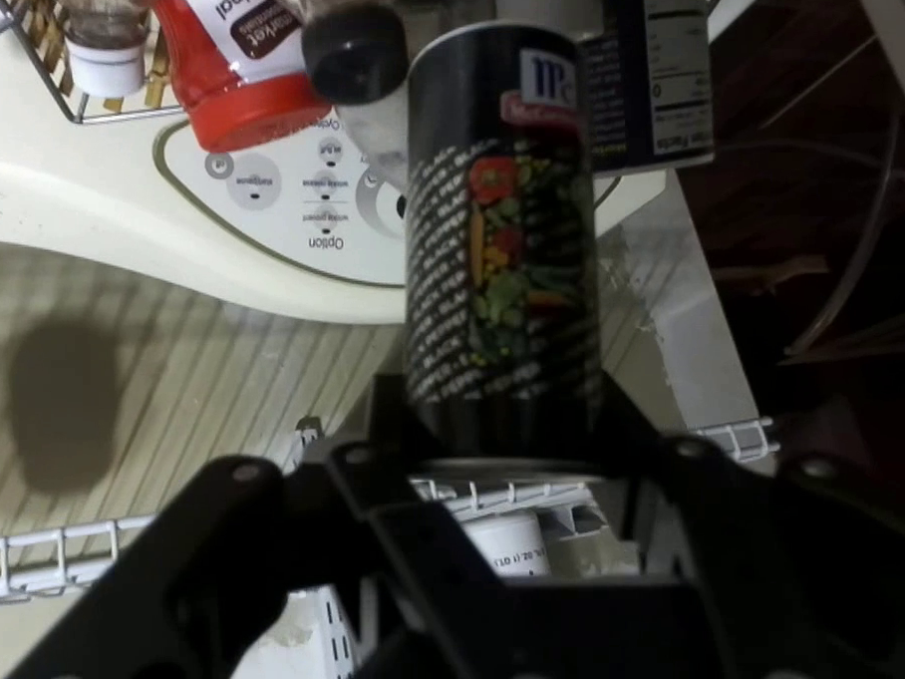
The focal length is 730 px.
The black can — real length in millimetres? Reply in plain English.
Answer:
It's about 92 mm long.
the black can, width
Measure in millimetres. Reply in plain English.
Answer:
Looks like 38 mm.
From the camera, how far is the black can in millimetres? Reply in plain English.
Answer:
140 mm.
